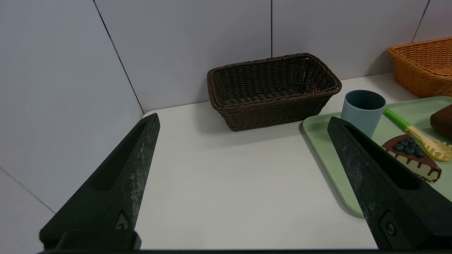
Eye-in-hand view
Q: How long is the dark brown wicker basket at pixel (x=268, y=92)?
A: It's 29.0 centimeters long.
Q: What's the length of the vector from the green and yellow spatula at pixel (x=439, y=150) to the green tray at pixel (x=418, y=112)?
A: That's roughly 13.2 centimeters.
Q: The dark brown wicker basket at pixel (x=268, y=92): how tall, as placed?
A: It's 10.0 centimeters tall.
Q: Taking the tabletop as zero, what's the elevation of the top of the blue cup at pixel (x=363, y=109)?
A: Its top is 10.7 centimeters up.
